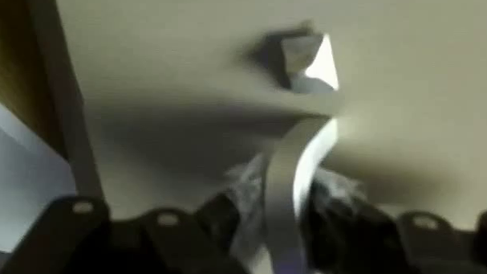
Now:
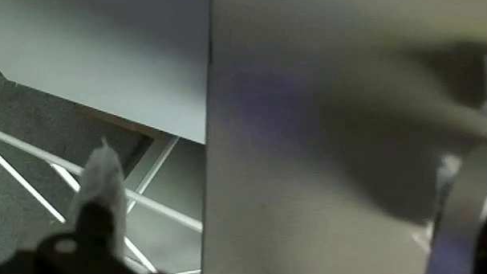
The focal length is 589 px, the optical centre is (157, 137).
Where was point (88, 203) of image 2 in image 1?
on the gripper
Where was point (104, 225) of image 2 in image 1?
on the gripper
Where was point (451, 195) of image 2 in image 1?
on the gripper
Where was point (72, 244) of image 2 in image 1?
on the gripper
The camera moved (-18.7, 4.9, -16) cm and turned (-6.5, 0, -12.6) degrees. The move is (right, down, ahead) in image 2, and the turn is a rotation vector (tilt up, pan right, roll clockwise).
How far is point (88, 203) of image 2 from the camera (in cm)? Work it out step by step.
Same point in image 1: it moves with the camera, so can't triangulate
Estimated depth ≈ 13.6 cm
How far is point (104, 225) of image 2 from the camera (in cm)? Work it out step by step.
Same point in image 1: it moves with the camera, so can't triangulate
Estimated depth ≈ 12.7 cm
